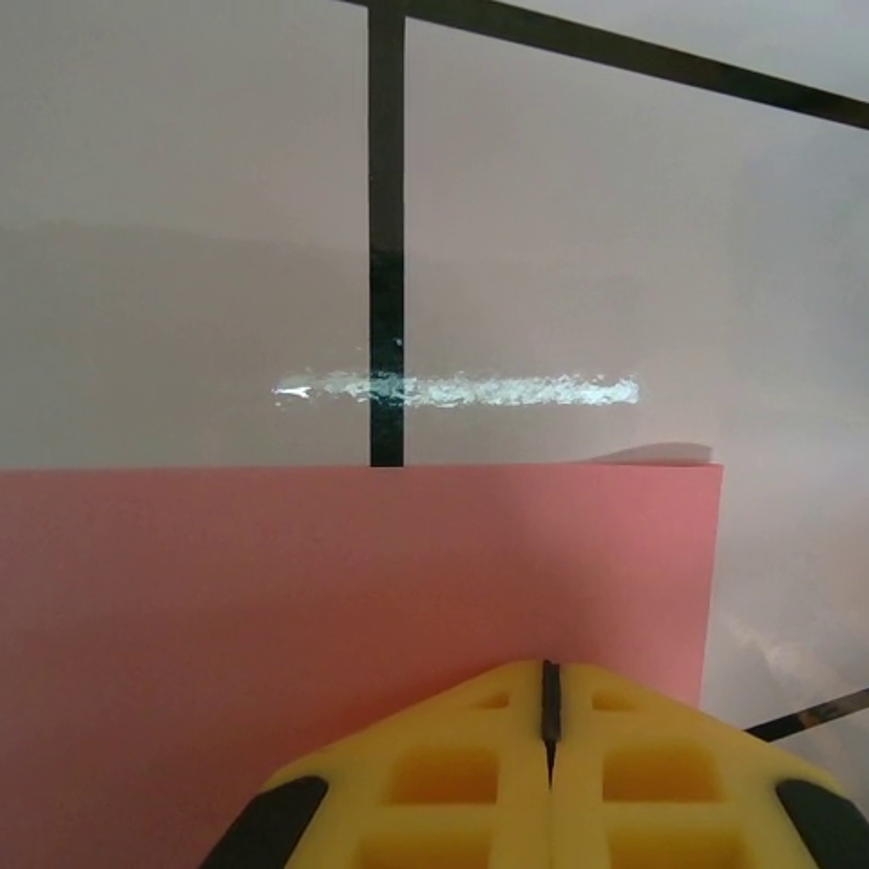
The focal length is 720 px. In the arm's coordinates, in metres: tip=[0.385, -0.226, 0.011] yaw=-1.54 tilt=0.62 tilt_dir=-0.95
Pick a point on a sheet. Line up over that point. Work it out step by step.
Sheet: at (330, 600)
Spot straight below the gripper: (542, 691)
Error right in the picture ≈ -0.027 m
Error up in the picture ≈ 0.018 m
Picture right, in the arm's axes = (cos(yaw), sin(yaw)) = (cos(-1.54), sin(-1.54)) = (0.031, -1.000)
Picture up, in the arm's axes = (-sin(yaw), cos(yaw)) = (1.000, 0.031)
Move = error right * picture right + error up * picture up = -0.027 * (0.031, -1.000) + 0.018 * (1.000, 0.031) = (0.017, 0.028) m
Goal = tip + move = (0.385, -0.226) + (0.017, 0.028) = (0.402, -0.198) m
Length of the move = sqrt(0.017^2 + 0.028^2) = 0.033 m
Lined up already (within 0.02 m)? 0.033 >= 0.02, so no
